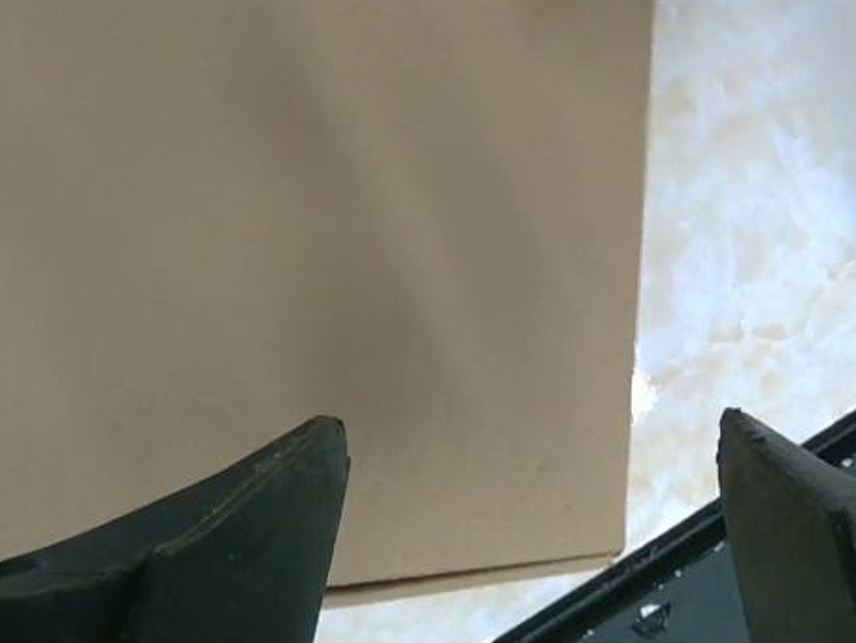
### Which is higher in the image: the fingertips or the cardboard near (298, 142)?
The cardboard near (298, 142) is higher in the image.

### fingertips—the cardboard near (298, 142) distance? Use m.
The cardboard near (298, 142) is 0.121 metres away.

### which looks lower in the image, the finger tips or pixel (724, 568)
In the image, pixel (724, 568) appears lower than the finger tips.

